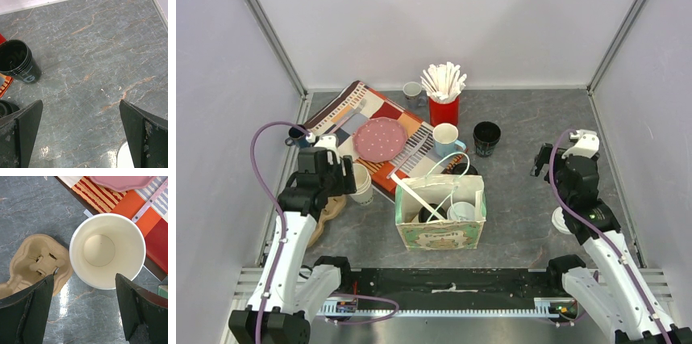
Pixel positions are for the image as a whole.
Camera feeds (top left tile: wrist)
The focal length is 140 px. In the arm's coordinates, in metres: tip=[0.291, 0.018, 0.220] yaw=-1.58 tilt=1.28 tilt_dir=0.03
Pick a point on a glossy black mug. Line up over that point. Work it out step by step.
Glossy black mug: at (15, 61)
Going straight down, the gripper lands at: (92, 126)
Offset right in the image: about -0.198 m
Offset up in the image: about 0.165 m
Image right, in the arm's axes = (cos(yaw), sin(yaw)) = (cos(-1.58), sin(-1.58)) = (-0.009, -1.000)
Image up, in the arm's axes = (-sin(yaw), cos(yaw)) = (1.000, -0.009)
Move = offset right * image right + offset up * image up = -0.198 * (-0.009, -1.000) + 0.165 * (1.000, -0.009) = (0.167, 0.197) m
Target = tip + move = (0.291, 0.018) + (0.167, 0.197) = (0.458, 0.215) m
Length of the move = sqrt(0.167^2 + 0.197^2) = 0.258 m
Lined up before moving (within 0.02 m)? 0.258 >= 0.02, so no
